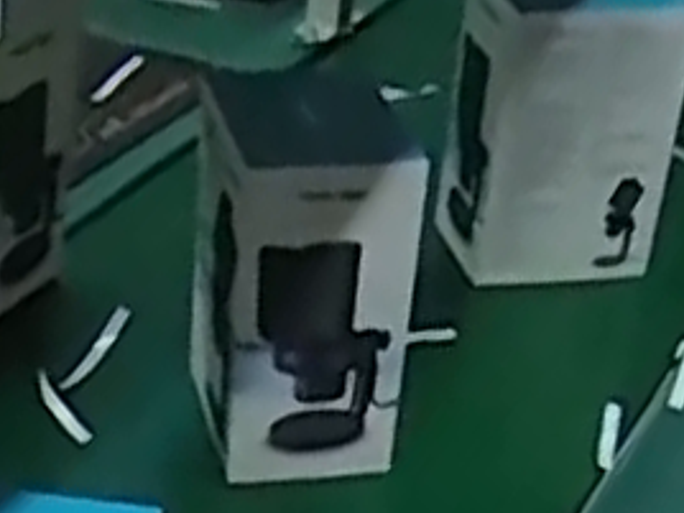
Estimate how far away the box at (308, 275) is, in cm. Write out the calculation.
Edge pixels: (318, 68), (297, 482)
Physical size ≈ 27.4 cm
Size in pixels = √((318 - 297)² + (482 - 68)²) = 415 px
Focal length ≈ 1610 px
Depth = focal length × physical size / size in pixels = 1610 × 27.4 / 415 = 106.3 cm
